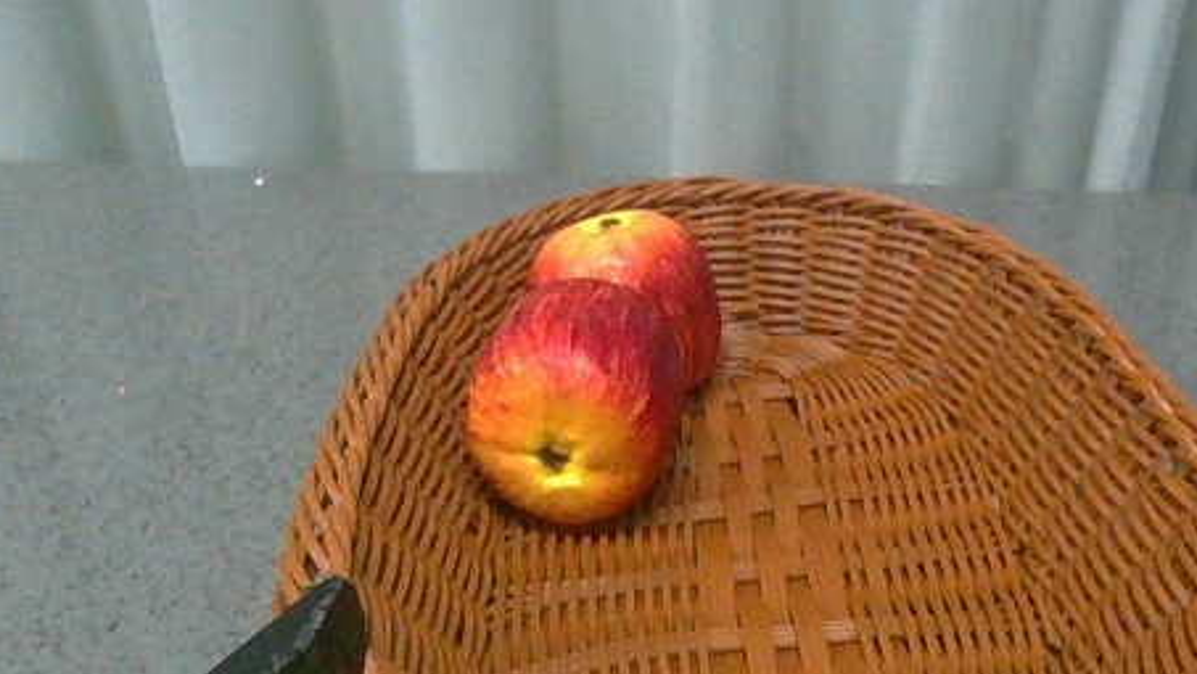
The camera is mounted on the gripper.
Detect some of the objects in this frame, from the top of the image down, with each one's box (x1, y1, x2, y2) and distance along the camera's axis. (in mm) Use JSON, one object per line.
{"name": "red apple", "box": [528, 209, 721, 389], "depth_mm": 361}
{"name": "red apple", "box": [465, 280, 684, 523], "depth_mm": 301}

